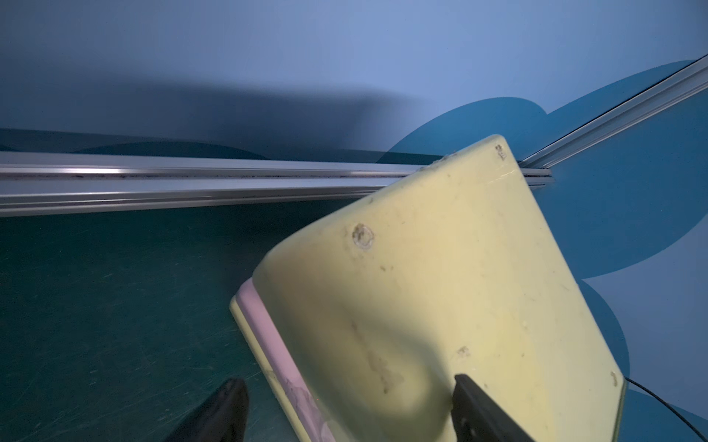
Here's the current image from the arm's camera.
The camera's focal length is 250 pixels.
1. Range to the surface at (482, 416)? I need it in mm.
I'd estimate 69 mm.
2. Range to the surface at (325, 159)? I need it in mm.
I'd estimate 343 mm.
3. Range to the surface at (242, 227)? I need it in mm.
I'd estimate 296 mm.
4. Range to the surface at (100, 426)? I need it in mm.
I'd estimate 202 mm.
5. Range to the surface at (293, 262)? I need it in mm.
I'd estimate 92 mm.
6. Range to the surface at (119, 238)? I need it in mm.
I'd estimate 240 mm.
